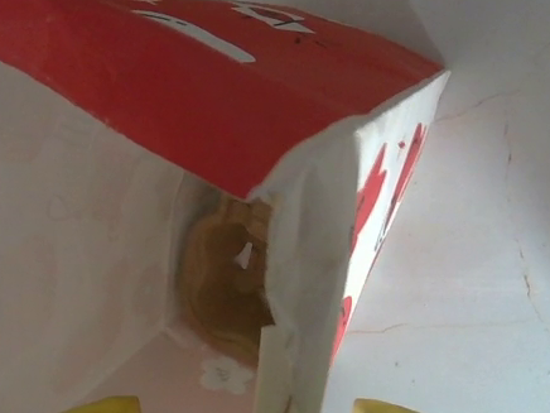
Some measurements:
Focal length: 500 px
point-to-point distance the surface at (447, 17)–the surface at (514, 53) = 3.9 centimeters.
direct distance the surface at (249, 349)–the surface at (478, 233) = 16.3 centimeters.
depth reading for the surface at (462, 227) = 30.2 centimeters.
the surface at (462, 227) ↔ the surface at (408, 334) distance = 8.1 centimeters.
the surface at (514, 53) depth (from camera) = 26.9 centimeters.
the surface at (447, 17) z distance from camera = 27.4 centimeters.
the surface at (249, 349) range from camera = 33.2 centimeters.
